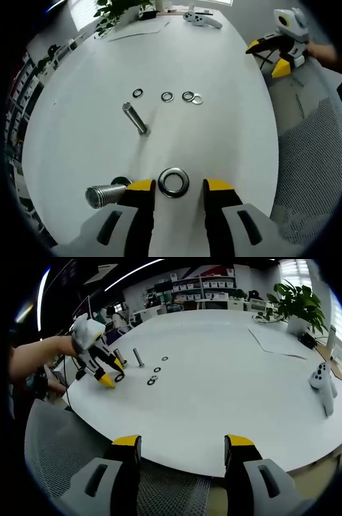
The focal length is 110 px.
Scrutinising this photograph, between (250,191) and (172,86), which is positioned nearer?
(250,191)

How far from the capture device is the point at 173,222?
10.5 centimetres

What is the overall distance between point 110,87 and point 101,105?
0.042 metres

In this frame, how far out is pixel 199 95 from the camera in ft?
0.551

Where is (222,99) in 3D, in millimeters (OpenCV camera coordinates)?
(71, -49, 165)

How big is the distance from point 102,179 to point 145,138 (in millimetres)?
90

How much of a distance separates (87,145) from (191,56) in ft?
0.875

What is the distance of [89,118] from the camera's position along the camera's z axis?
0.525 feet

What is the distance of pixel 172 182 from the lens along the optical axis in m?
0.125

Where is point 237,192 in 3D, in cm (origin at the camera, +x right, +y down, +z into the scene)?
(7.7, 8.0, 11.6)

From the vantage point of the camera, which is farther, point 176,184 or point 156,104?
point 156,104

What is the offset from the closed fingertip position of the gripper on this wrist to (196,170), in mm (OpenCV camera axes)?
(25, -3, 5)

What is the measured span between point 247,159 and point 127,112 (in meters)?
0.155

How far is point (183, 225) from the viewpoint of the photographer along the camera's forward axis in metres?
0.103

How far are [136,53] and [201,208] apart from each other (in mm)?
342

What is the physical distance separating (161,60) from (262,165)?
0.267 meters

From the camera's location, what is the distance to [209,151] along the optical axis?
0.450 ft

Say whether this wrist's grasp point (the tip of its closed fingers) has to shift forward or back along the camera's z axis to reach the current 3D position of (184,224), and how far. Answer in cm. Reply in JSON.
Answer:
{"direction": "back", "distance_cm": 2.1}

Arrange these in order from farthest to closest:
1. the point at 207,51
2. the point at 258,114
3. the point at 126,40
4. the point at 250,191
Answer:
the point at 126,40 → the point at 207,51 → the point at 258,114 → the point at 250,191

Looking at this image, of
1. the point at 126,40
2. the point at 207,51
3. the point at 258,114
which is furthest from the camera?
the point at 126,40

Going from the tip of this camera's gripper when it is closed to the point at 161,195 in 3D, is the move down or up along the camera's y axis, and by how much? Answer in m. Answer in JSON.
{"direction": "down", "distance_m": 0.027}

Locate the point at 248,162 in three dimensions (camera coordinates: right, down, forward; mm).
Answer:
(97, 43, 129)

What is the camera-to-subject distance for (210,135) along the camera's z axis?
145 mm

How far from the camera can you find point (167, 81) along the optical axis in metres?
0.181

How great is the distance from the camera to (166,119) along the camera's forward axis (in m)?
0.154

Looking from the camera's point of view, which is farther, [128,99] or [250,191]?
[128,99]

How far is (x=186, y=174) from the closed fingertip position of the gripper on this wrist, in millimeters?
13
